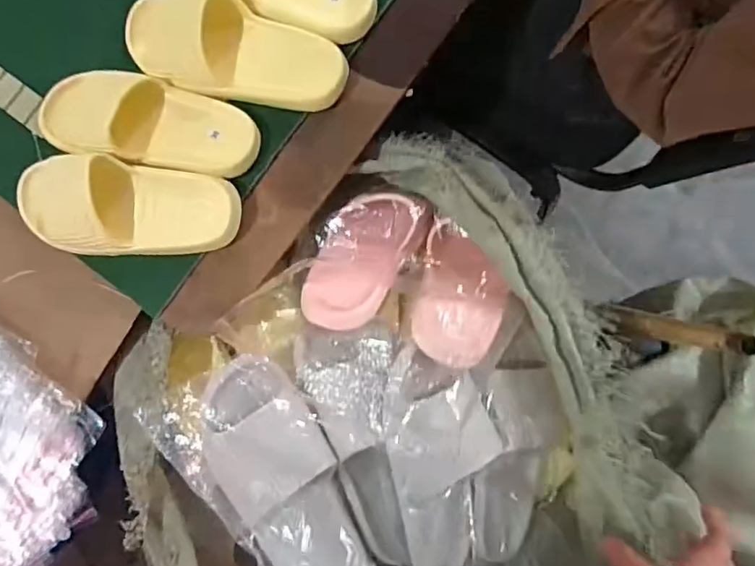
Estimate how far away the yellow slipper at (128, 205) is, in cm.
58.1
